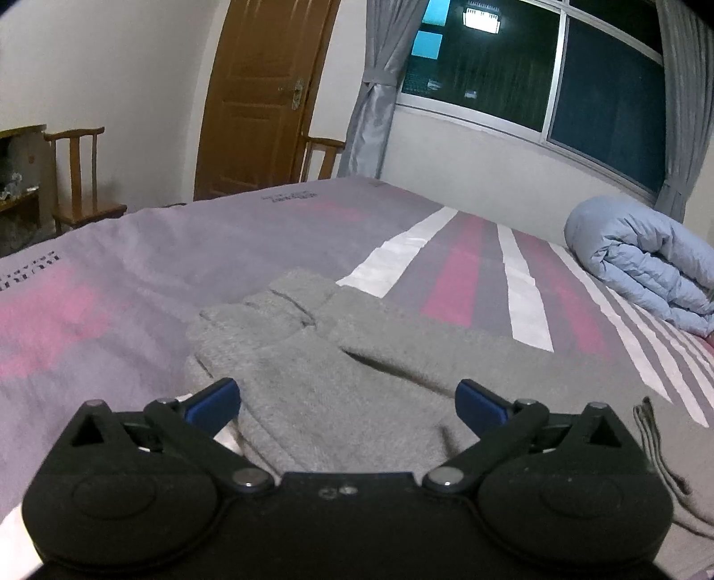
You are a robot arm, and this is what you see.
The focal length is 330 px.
(1) please estimate depth for the door located at column 263, row 93
a: 94.1 centimetres b: 164.1 centimetres
Solution: b
(2) please estimate depth for the striped bed located at column 133, row 268
a: 28.5 centimetres b: 13.2 centimetres
Solution: a
(3) please estimate depth for the spot at column 282, row 72
a: 258.5 centimetres b: 155.7 centimetres
Solution: b
(4) please estimate depth for the spot at column 594, row 192
a: 86.5 centimetres b: 57.9 centimetres c: 129.2 centimetres d: 192.9 centimetres
Solution: c
(5) please estimate depth for the spot at column 360, row 40
a: 36.8 centimetres b: 263.7 centimetres c: 71.0 centimetres d: 136.8 centimetres
Solution: d
